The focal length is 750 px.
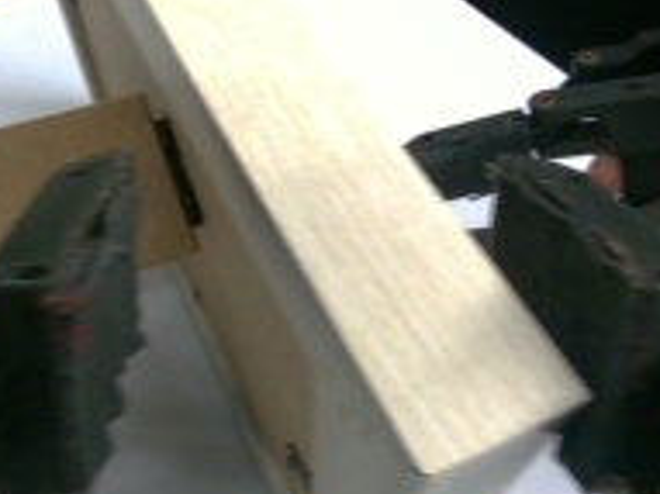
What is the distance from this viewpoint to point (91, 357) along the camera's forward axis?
0.079m

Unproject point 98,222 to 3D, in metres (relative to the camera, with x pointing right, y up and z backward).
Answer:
(-0.027, 0.003, -0.086)

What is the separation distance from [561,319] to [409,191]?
2.2 centimetres

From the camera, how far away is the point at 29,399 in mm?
75

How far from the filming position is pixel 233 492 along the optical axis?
262 mm

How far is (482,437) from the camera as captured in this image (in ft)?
0.250

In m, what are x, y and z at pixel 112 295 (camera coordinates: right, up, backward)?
(-0.025, -0.005, -0.084)

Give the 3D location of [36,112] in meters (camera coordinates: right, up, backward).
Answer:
(-0.141, 0.064, -0.343)

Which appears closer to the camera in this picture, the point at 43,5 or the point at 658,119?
the point at 658,119

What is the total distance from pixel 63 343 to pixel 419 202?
43 millimetres

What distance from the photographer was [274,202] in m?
0.086

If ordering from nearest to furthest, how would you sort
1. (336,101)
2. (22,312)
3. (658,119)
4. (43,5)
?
1. (22,312)
2. (336,101)
3. (658,119)
4. (43,5)

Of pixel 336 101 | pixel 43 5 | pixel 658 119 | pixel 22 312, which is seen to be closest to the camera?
pixel 22 312

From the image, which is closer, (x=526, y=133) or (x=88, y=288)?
(x=88, y=288)

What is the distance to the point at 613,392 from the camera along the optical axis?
3.19 inches

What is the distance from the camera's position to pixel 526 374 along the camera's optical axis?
8.0 centimetres

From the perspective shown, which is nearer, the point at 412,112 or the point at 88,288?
the point at 88,288

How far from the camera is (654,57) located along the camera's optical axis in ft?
0.762

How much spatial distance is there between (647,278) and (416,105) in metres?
0.382

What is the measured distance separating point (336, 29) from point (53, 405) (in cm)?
43.2

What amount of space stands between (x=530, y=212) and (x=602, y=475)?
31 mm

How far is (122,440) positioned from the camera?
0.851 feet

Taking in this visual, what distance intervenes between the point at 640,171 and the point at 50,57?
0.284 metres
